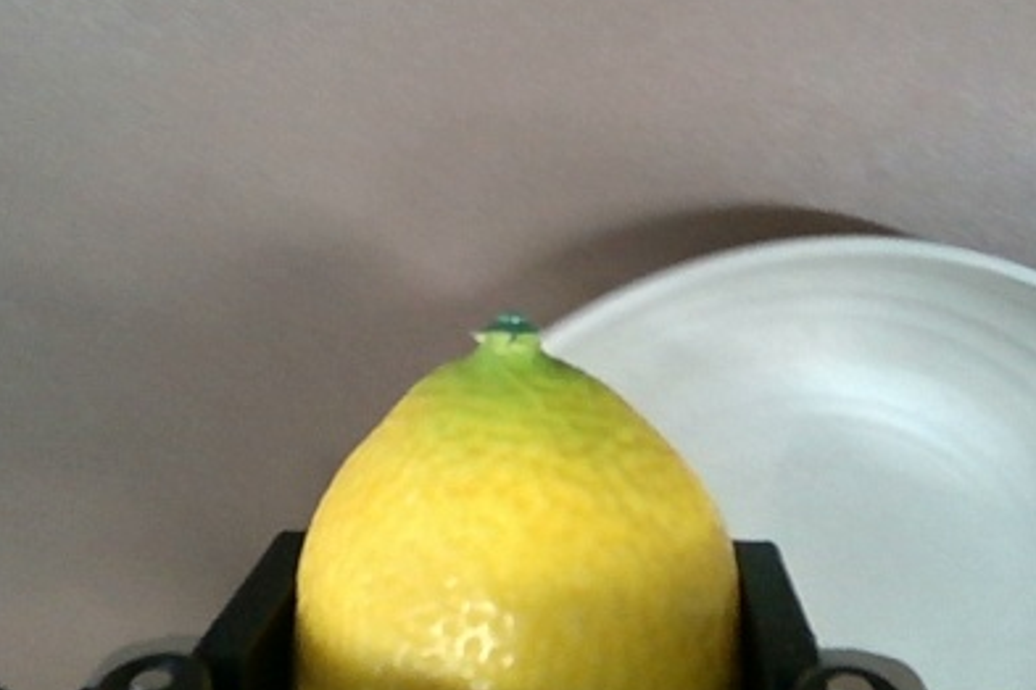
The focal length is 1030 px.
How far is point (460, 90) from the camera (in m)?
0.200
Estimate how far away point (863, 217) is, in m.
0.212
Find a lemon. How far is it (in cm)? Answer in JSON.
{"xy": [515, 578], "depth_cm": 11.7}
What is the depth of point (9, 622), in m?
0.210
